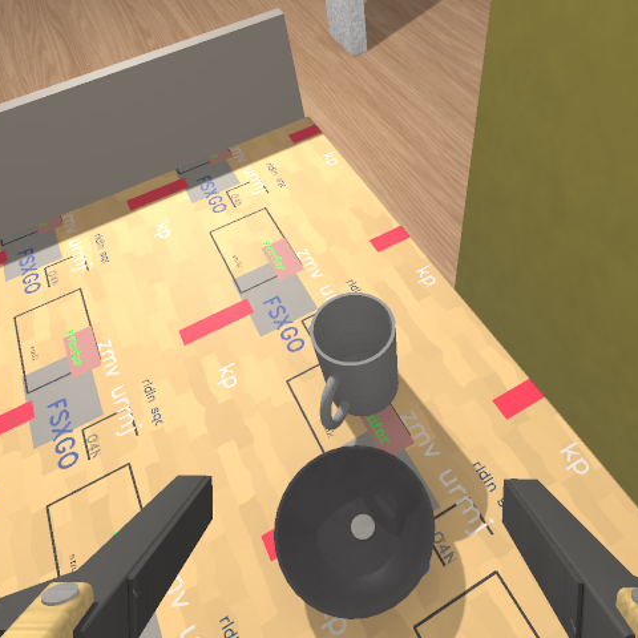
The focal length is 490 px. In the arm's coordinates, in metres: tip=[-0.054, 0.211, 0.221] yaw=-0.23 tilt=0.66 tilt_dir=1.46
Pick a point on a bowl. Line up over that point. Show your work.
Bowl: at (330, 541)
Where the gripper would land if lowered straight down: (394, 590)
Gap right in the picture ≈ -0.055 m
Gap up in the picture ≈ 0.038 m
Picture right, in the arm's axes = (cos(yaw), sin(yaw)) = (cos(-0.23), sin(-0.23)) = (0.974, -0.228)
Picture up, in the arm's axes = (-sin(yaw), cos(yaw)) = (0.228, 0.974)
Move = gap right × picture right + gap up × picture up = -0.055 × (0.974, -0.228) + 0.038 × (0.228, 0.974) = (-0.045, 0.050) m
Goal = tip + move = (-0.054, 0.211) + (-0.045, 0.050) = (-0.099, 0.261) m
Length of the move = √((-0.045)² + 0.050²) = 0.067 m
Lined up before moving (within 0.02 m)? 0.067 ≥ 0.02, so no
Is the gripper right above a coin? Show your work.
Coin: at (363, 527)
Where the gripper would land if lowered straight down: (394, 590)
Gap right in the picture ≈ -0.026 m
Gap up in the picture ≈ 0.049 m
Picture right, in the arm's axes = (cos(yaw), sin(yaw)) = (cos(-0.23), sin(-0.23)) = (0.974, -0.228)
Picture up, in the arm's axes = (-sin(yaw), cos(yaw)) = (0.228, 0.974)
Move = gap right × picture right + gap up × picture up = -0.026 × (0.974, -0.228) + 0.049 × (0.228, 0.974) = (-0.014, 0.054) m
Goal = tip + move = (-0.054, 0.211) + (-0.014, 0.054) = (-0.068, 0.265) m
Length of the move = √((-0.014)² + 0.054²) = 0.056 m
Lined up (within 0.02 m)? 0.056 ≥ 0.02, so no
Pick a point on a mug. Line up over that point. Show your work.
Mug: at (351, 340)
Where the gripper would land if lowered straight down: (394, 590)
Gap right in the picture ≈ -0.038 m
Gap up in the picture ≈ 0.223 m
Picture right, in the arm's axes = (cos(yaw), sin(yaw)) = (cos(-0.23), sin(-0.23)) = (0.974, -0.228)
Picture up, in the arm's axes = (-sin(yaw), cos(yaw)) = (0.228, 0.974)
Move = gap right × picture right + gap up × picture up = -0.038 × (0.974, -0.228) + 0.223 × (0.228, 0.974) = (0.014, 0.226) m
Goal = tip + move = (-0.054, 0.211) + (0.014, 0.226) = (-0.040, 0.437) m
Length of the move = √(0.014² + 0.226²) = 0.226 m
Lined up before moving (within 0.02 m)? 0.226 ≥ 0.02, so no
